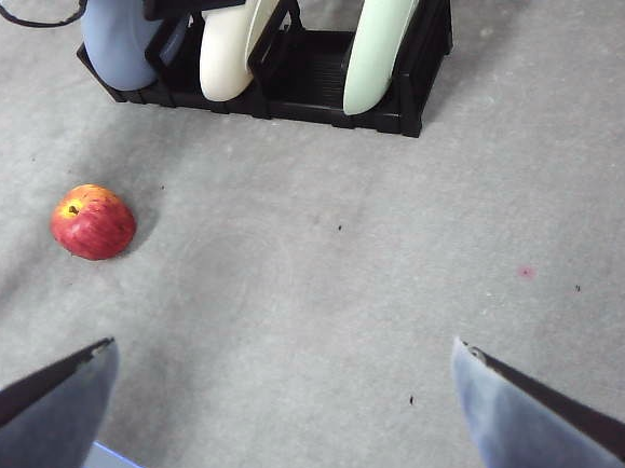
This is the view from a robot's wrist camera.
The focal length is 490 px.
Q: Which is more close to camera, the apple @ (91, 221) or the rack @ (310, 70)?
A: the apple
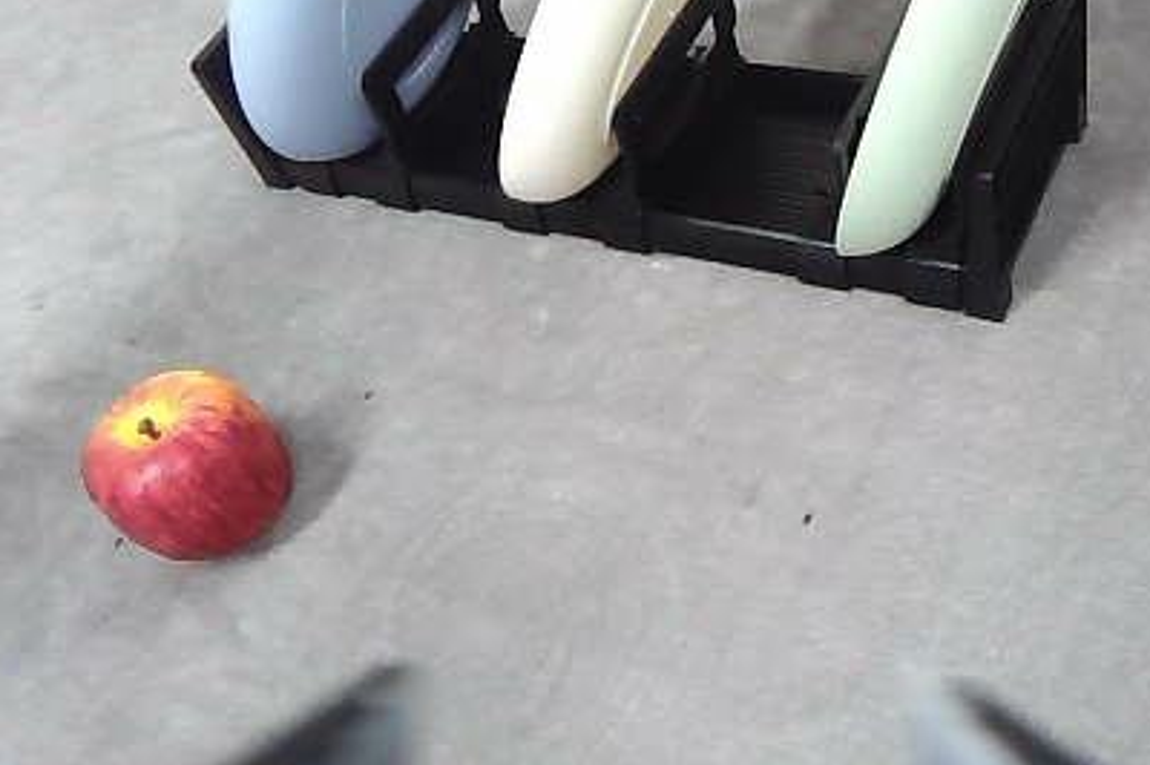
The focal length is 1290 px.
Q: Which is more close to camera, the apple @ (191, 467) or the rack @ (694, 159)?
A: the apple
